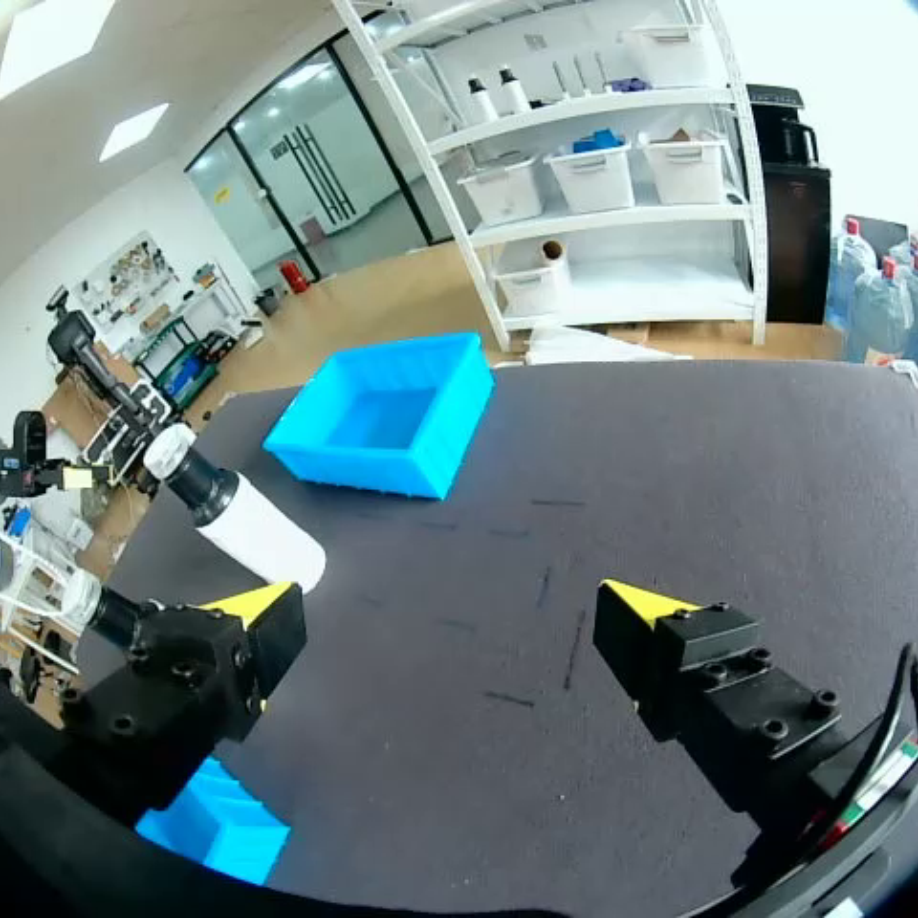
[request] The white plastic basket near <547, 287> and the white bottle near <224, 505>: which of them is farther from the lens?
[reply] the white plastic basket
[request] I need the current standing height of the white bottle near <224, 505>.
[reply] ~0.193 m
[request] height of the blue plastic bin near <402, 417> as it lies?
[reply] ~0.072 m
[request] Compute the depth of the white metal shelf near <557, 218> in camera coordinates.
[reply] ~1.244 m
